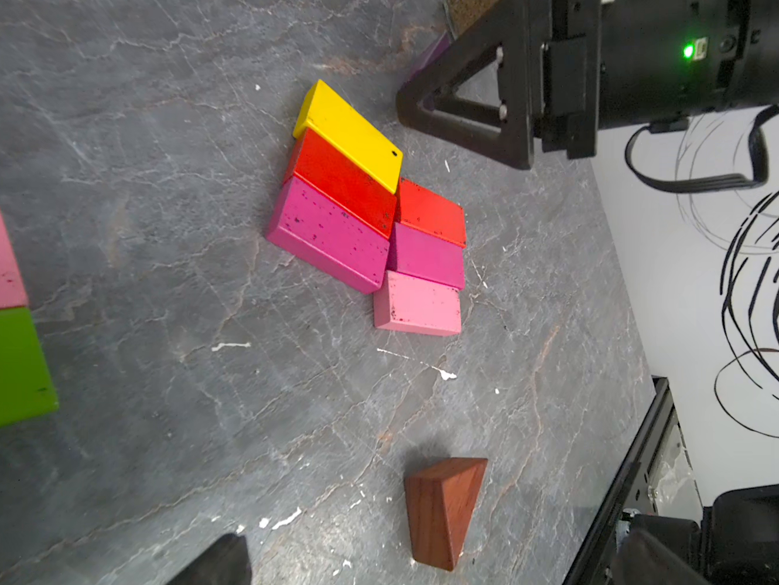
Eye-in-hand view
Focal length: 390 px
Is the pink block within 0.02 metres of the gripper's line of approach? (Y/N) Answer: Y
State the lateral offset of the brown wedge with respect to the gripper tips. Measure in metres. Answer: 0.007 right
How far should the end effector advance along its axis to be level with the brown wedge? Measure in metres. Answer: 0.076
